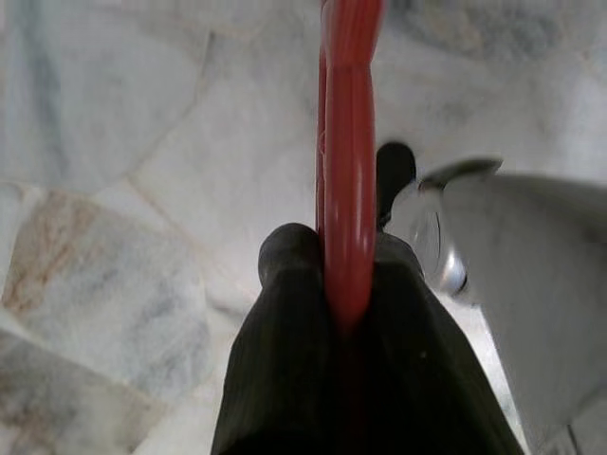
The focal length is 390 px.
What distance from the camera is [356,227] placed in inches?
2.44

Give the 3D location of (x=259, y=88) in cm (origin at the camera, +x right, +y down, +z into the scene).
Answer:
(-7.4, -21.8, 59.9)

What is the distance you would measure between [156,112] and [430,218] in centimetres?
49.1

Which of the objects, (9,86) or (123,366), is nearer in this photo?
(9,86)

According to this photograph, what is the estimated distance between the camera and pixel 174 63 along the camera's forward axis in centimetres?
60.3

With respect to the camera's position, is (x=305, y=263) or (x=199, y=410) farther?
(x=199, y=410)

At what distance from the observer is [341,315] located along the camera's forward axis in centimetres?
6.3

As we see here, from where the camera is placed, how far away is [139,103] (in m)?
0.622

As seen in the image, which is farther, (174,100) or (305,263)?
(174,100)

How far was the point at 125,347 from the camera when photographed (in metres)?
0.717

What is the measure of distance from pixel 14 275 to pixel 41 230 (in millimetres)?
108

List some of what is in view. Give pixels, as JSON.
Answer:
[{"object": "red plastic hanger", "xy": [349, 142]}]

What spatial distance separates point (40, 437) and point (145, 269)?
0.447 meters

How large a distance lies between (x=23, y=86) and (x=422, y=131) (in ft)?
2.152

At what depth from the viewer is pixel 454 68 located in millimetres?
567

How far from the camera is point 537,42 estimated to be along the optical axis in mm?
552

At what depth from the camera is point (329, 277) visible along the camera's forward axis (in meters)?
0.064

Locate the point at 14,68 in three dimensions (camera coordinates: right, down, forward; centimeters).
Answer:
(-48.2, -26.4, 63.1)
